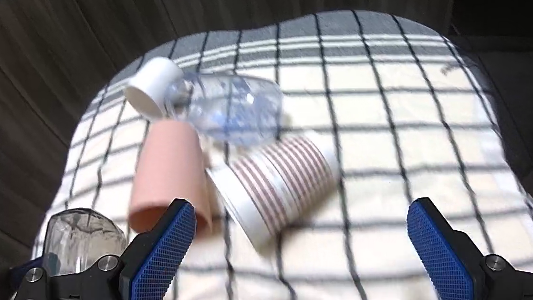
1. If the gripper traveled in a straight line from the camera to each object, which trip would be shorter, the white cup seen at (147,87) or the striped paper cup seen at (268,186)?
the striped paper cup
2. Which of the striped paper cup seen at (268,186) or the white cup seen at (147,87) would a ball rolled straight from the camera at constant speed take longer to hit, if aimed at each in turn?
the white cup
3. Which way should I push the striped paper cup seen at (268,186) to get it closer to the white cup seen at (147,87): right or left, from the camera's view?
left
4. A tray lid slides in from the camera's right side. Which is hidden last: the white cup seen at (147,87) or the striped paper cup seen at (268,186)?
the white cup
